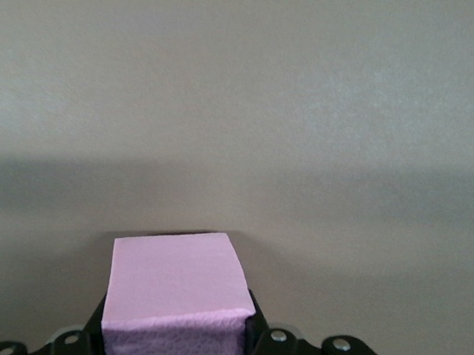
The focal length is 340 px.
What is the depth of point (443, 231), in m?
0.19
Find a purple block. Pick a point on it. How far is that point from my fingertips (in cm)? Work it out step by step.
Where the fingertips would meet: pixel (181, 302), depth: about 16.4 cm
Purple block: pixel (178, 305), depth: about 12.2 cm
Ahead = object depth - fingertip depth = 12.2 - 16.4 = -4.2 cm
Right of the fingertips: about 0.2 cm
Down from the fingertips: about -1.4 cm
Distance = sqrt(ahead^2 + right^2 + down^2) = sqrt((-4.2)^2 + 0.2^2 + (-1.4)^2) = 4.4 cm
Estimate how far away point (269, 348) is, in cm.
10.6
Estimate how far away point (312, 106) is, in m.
0.18
